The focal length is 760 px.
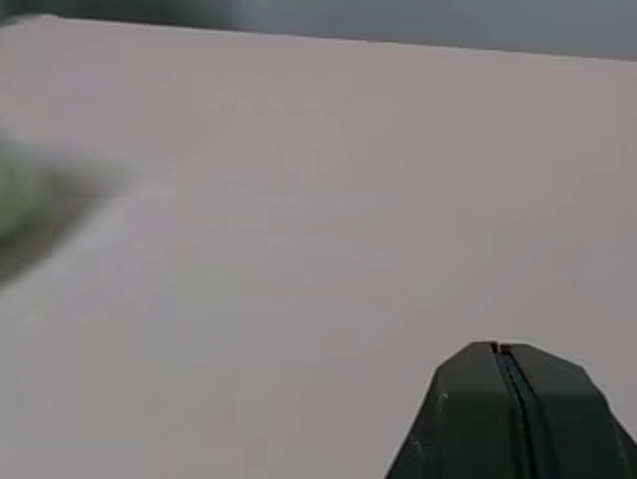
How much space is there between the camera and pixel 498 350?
8.4 cm

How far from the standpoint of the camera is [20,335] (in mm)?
292

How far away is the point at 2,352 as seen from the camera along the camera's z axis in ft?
0.936

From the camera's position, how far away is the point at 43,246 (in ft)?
1.130

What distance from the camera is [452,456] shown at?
0.066 meters

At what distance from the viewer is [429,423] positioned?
71 mm

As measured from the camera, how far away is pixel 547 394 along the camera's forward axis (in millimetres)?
72
